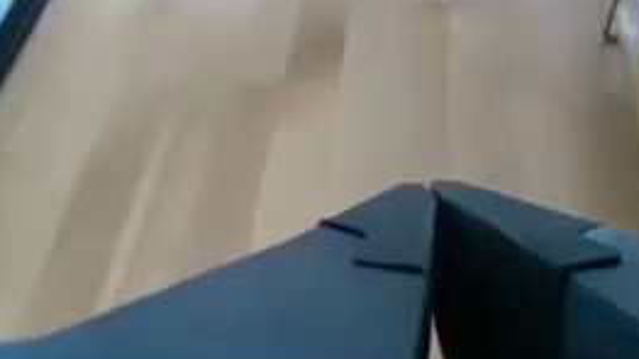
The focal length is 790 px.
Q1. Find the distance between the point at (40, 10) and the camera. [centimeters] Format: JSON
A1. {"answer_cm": 71.4}

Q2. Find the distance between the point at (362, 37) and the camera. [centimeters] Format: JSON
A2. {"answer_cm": 69.0}

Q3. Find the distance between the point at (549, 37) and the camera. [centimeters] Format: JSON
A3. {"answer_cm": 68.7}

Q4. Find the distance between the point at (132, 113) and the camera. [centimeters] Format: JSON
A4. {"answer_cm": 63.9}

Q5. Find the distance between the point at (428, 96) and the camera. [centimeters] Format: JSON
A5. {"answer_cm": 64.6}

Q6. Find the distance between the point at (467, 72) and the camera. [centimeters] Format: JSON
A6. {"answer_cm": 66.3}

